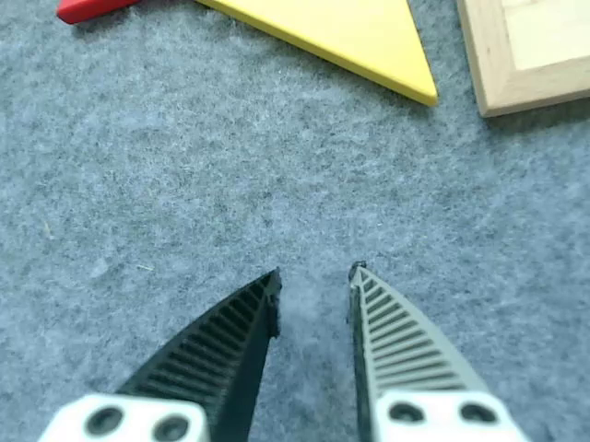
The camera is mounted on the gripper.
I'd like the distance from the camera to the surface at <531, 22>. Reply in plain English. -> In this image, the depth of the surface at <531, 22> is roughly 12.0 cm.
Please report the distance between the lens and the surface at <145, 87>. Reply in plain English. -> The surface at <145, 87> sits 14.7 cm from the camera.
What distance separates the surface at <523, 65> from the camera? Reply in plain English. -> From the lens, the surface at <523, 65> is about 12.0 cm away.
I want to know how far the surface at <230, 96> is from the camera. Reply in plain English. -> From the lens, the surface at <230, 96> is about 14.0 cm away.
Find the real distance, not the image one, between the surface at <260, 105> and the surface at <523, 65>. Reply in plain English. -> Going straight from the surface at <260, 105> to the surface at <523, 65> covers 7.9 cm.
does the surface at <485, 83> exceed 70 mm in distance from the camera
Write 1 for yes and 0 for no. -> 1
